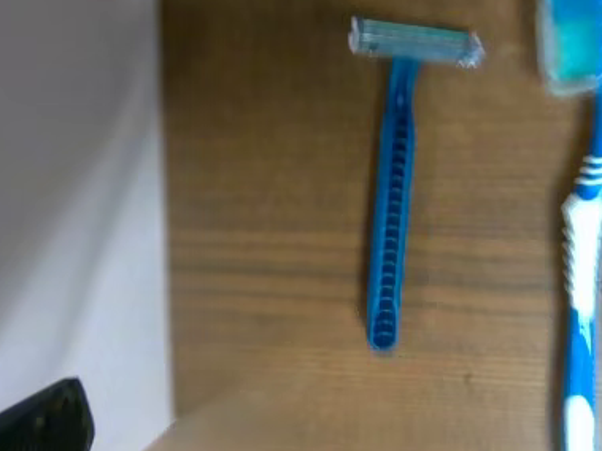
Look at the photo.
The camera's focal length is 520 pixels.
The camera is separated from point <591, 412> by 6.6 in.
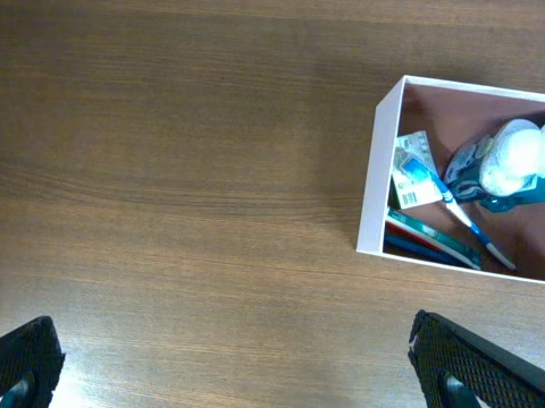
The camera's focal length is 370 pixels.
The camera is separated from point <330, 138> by 19.0 in.
